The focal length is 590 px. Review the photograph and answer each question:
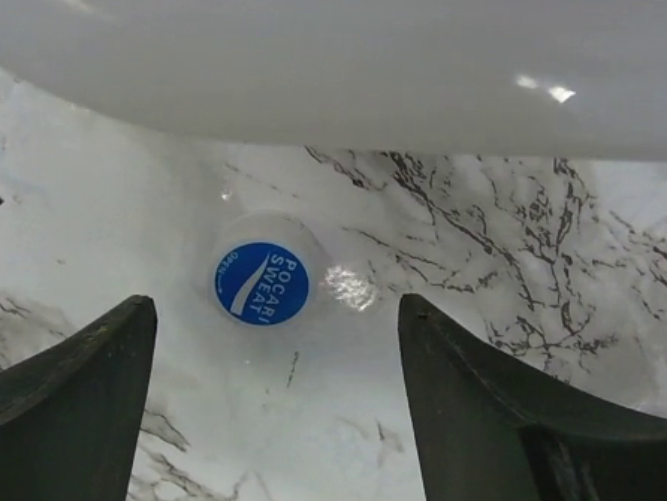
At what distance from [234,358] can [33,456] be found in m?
0.100

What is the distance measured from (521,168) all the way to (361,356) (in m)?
0.072

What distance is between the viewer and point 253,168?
15.5 cm

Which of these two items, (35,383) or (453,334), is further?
(453,334)

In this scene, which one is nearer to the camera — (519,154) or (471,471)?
(471,471)

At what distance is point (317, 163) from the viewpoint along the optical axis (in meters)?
0.155

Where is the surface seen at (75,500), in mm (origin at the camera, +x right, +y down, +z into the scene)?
(-43, 41, 95)

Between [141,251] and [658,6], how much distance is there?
14.5 cm

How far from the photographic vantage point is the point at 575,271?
17.0 cm

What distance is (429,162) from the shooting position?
0.156 metres

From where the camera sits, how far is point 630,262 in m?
0.169

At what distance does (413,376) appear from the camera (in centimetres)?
13.3

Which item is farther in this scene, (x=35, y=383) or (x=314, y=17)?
(x=314, y=17)

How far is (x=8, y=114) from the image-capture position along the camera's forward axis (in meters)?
0.147

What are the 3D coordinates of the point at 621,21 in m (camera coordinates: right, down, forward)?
(0.068, -0.054, 0.140)

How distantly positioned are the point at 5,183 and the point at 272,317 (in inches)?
3.24

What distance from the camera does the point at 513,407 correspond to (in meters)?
0.079

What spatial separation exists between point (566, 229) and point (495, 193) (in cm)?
2.3

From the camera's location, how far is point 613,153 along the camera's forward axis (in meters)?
0.155

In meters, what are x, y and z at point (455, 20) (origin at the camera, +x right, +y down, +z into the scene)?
(0.029, -0.054, 0.138)

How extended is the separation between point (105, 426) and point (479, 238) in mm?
107

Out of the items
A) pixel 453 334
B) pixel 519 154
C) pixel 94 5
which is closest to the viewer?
pixel 453 334

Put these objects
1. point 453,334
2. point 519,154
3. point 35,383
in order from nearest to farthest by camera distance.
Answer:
1. point 35,383
2. point 453,334
3. point 519,154
